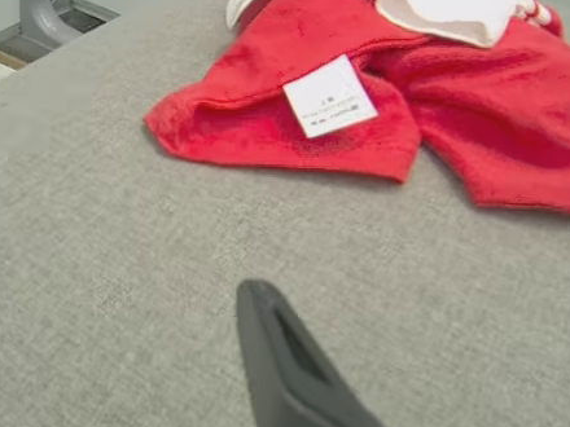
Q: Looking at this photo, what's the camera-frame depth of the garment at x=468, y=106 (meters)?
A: 0.276 m
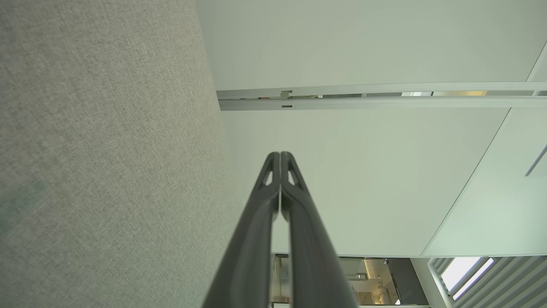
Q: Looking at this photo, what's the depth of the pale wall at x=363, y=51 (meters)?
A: 0.592 m
